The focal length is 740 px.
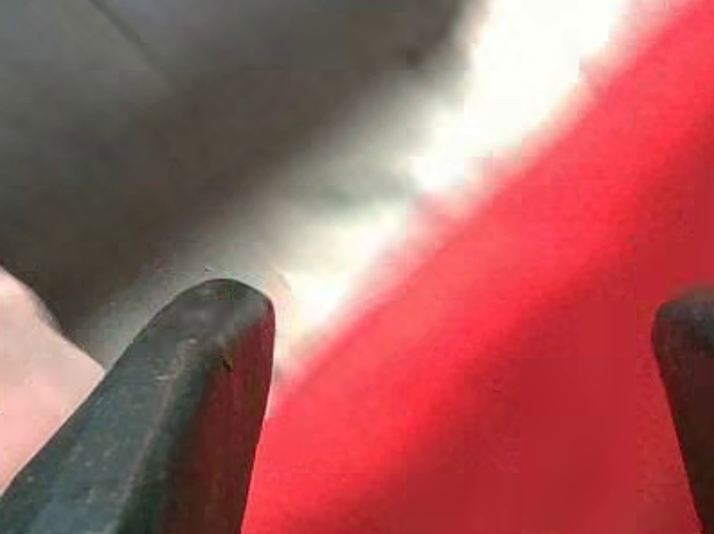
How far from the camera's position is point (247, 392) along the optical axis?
0.089 m

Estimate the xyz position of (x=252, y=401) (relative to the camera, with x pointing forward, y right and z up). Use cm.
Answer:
(9.4, -1.3, -1.7)

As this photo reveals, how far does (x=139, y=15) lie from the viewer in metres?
0.701

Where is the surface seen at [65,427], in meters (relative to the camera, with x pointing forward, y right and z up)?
(0.066, -0.026, -0.014)

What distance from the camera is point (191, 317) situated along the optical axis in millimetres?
85

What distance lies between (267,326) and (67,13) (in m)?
0.674

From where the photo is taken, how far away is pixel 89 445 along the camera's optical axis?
0.063 metres

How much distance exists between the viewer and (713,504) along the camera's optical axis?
0.267 ft

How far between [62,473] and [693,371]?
0.070m

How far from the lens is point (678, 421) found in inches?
3.72

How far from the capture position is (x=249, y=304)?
0.308 feet

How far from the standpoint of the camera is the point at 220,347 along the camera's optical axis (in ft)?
0.257

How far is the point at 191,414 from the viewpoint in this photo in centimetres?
6.7

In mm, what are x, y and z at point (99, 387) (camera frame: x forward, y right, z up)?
(71, -24, -11)
